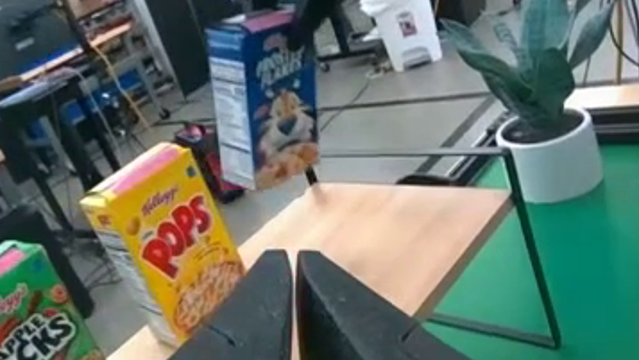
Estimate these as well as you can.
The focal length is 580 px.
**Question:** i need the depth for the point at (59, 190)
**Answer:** Around 4.114 m

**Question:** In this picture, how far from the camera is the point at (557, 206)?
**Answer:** Around 0.672 m

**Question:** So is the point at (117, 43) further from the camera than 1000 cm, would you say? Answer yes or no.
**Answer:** No

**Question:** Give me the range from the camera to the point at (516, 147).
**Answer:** Around 0.672 m

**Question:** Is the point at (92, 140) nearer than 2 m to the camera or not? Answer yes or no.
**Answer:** No

